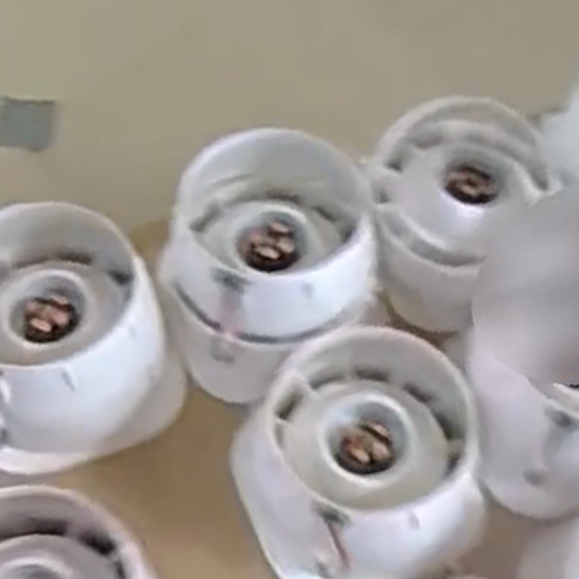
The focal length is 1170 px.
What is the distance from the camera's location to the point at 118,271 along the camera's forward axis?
29.34 inches

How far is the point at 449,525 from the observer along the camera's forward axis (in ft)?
2.14

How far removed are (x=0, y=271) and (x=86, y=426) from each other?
120mm

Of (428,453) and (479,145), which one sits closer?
(428,453)

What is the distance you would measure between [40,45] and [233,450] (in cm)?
119.5

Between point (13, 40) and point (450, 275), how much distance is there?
118.1cm

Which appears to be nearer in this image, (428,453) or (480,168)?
(428,453)

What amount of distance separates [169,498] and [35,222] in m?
0.18

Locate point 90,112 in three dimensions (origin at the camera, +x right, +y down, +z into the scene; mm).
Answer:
(-293, -259, 1758)

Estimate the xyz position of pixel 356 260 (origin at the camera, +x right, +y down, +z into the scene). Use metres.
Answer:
(0.039, -0.016, 0.680)

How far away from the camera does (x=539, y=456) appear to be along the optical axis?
670 mm

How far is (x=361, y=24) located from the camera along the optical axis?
174.9 centimetres

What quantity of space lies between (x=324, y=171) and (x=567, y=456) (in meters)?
0.24

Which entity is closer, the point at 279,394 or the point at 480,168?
the point at 279,394

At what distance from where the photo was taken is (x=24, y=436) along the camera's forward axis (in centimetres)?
69.2

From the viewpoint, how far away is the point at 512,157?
801 millimetres

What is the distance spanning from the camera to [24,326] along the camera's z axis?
0.70 metres

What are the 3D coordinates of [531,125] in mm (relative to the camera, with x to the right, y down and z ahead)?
(167, -113, 810)

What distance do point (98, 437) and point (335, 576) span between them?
0.551ft

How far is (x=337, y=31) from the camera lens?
5.732 feet

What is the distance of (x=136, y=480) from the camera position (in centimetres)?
69.7
